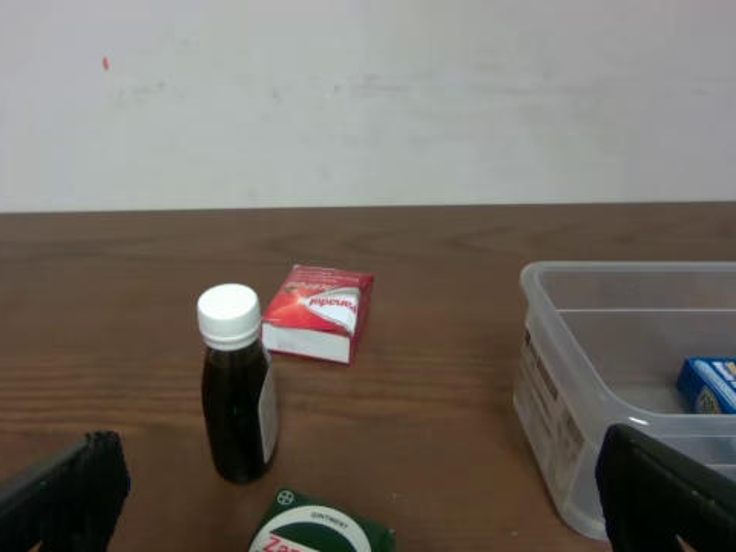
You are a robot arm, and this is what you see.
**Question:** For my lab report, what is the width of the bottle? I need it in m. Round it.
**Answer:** 0.04

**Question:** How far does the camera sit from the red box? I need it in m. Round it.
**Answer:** 0.37

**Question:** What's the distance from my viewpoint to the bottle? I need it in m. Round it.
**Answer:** 0.25

